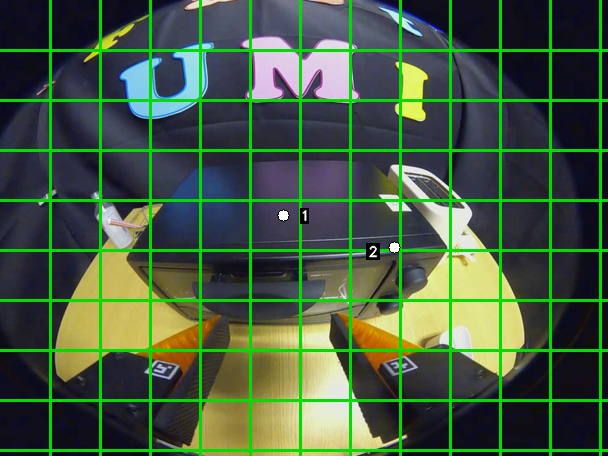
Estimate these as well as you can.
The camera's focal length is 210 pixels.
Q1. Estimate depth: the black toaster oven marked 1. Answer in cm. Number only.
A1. 19.4

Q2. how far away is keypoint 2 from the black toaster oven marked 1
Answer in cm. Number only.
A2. 10.6

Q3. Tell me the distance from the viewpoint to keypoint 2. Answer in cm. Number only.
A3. 16.4

